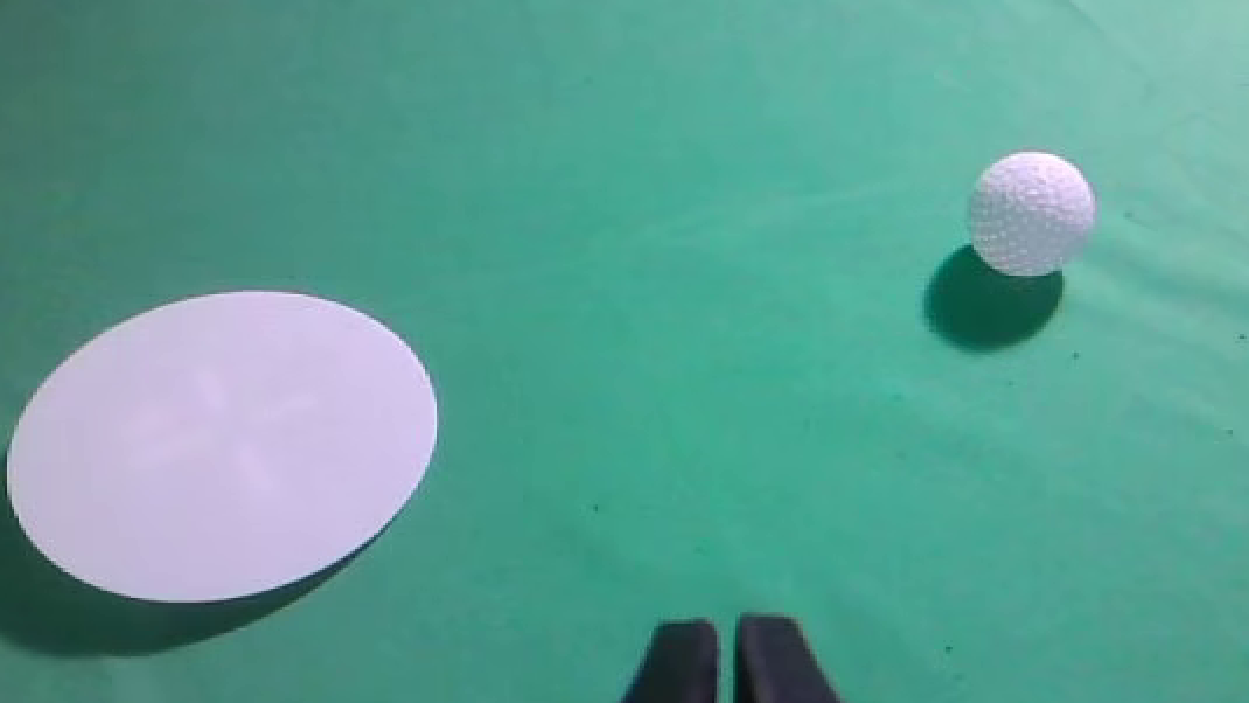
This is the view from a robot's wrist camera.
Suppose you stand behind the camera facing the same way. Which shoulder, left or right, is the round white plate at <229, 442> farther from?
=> right
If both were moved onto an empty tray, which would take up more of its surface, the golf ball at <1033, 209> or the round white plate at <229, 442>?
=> the round white plate
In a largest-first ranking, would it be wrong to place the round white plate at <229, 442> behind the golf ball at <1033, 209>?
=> yes
